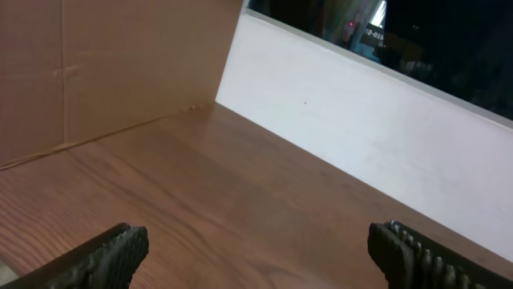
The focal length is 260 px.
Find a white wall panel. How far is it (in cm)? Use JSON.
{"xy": [361, 137], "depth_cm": 89.7}
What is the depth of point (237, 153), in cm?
81.6
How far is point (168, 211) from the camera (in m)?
0.536
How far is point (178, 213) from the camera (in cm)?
54.2
